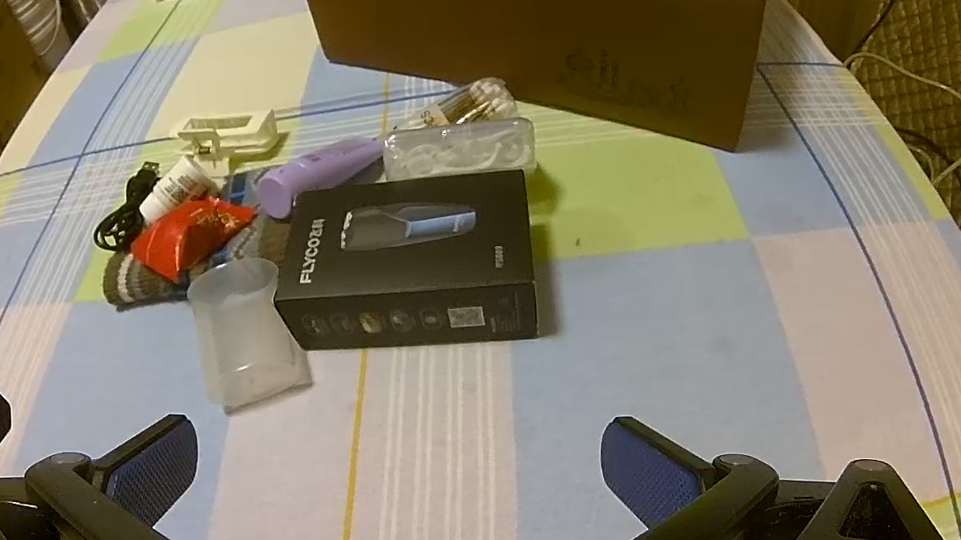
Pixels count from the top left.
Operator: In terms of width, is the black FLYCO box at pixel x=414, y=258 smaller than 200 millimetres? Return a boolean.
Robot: True
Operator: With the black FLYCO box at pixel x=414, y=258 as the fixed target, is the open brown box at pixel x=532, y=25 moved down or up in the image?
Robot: Down
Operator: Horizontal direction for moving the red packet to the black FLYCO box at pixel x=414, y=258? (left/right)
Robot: Right
